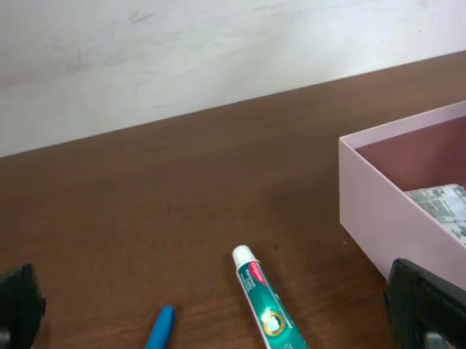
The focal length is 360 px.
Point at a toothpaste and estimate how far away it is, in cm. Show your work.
Position in the image: (279, 334)
Endpoints: (251, 311), (277, 297)
Apparent span = sqrt((277 - 251)^2 + (311 - 297)^2) = 30 px
True span ≈ 2.1 cm
Distance = focal length * true span / apparent span = 360 * 2.1 / 30 = 25.2 cm
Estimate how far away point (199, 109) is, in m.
0.61
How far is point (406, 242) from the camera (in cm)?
23.1
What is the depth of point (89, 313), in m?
0.30
